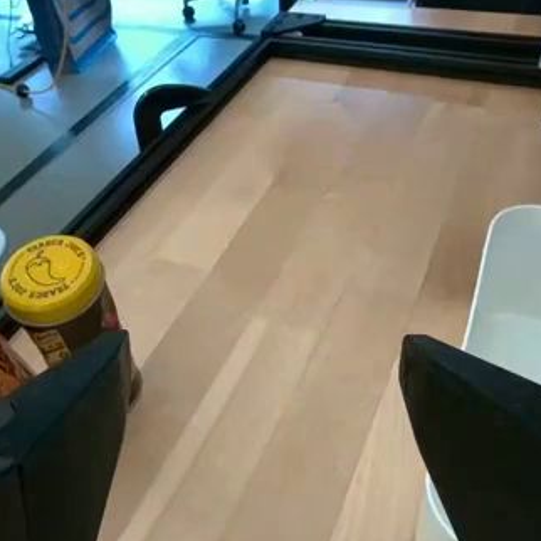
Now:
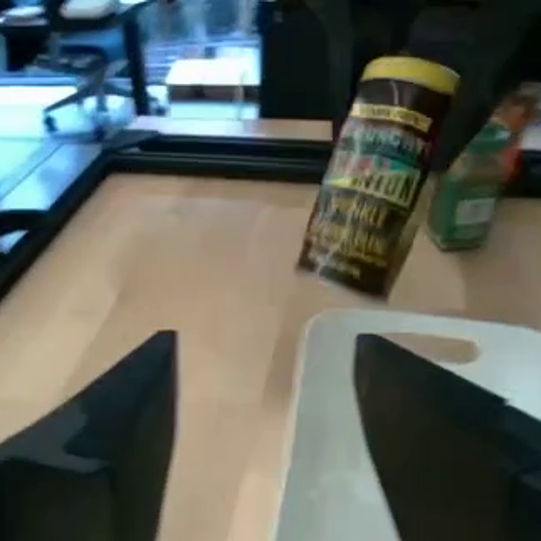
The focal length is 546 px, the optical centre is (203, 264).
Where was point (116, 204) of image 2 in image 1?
[275, 89]
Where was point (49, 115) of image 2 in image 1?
[189, 5]
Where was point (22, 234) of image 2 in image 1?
[181, 111]
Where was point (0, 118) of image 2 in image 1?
[139, 6]
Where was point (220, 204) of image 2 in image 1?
[386, 96]
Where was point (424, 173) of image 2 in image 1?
moved
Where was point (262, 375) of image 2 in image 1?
[421, 270]
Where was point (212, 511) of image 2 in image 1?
[361, 386]
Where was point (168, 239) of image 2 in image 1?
[328, 128]
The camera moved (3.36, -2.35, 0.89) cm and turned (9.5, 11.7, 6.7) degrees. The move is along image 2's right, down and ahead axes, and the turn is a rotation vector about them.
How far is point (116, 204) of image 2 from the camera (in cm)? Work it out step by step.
Match in image 1: (275, 89)
Lens distortion: small
Without the rotation = (275, 89) rotated by (-9.5, -11.7, -6.7) degrees = (148, 185)
Disparity in x = 148 − 116 = 32 px
Pixels from centre = 148 − 203 = -55 px
Depth = (focal length × move right − pixels from centre × move ahead) / disparity = (546 × 3.36 − (-55) × 0.89) / 32 = (1834.56 − (-48.95)) / 32 = 1883.51 / 32 = 58.9 cm
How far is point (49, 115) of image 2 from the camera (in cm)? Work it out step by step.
Match in image 1: (189, 5)
Lens distortion: small
Without the rotation = (189, 5) rotated by (-9.5, -11.7, -6.7) degrees = (55, 112)
Disparity in x = 55 − 49 = 6 px, too small to triangulate
Estimated depth ≈ 323.1 cm
